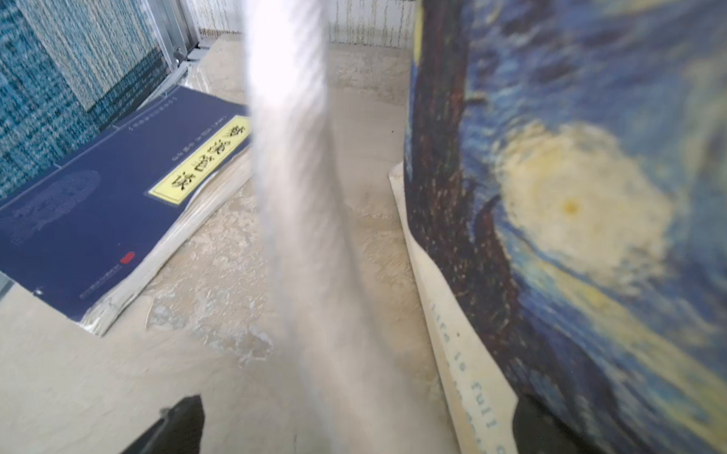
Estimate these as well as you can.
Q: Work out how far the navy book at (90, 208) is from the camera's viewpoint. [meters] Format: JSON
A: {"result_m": 0.206}
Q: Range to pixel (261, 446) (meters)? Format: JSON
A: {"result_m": 0.141}
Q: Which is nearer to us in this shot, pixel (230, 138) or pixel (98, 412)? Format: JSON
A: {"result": "pixel (98, 412)"}
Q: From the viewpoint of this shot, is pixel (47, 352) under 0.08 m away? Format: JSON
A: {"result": false}
